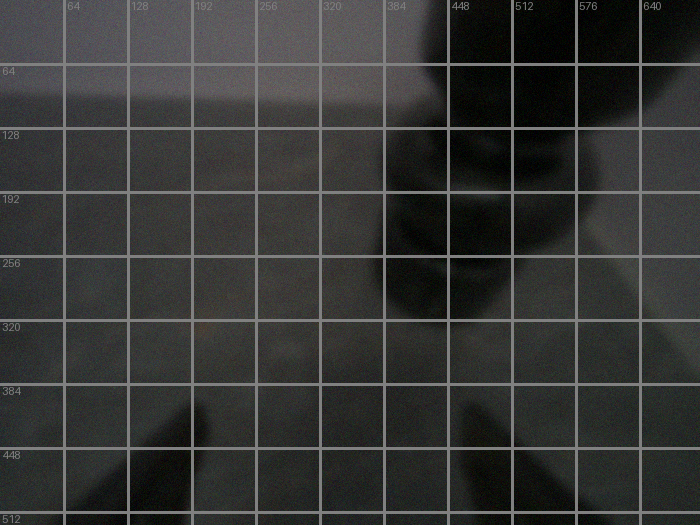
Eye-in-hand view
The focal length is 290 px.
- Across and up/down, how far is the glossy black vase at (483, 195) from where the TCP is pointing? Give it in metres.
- right 0.064 m, up 0.054 m
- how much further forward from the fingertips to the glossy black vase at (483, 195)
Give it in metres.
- 0.059 m
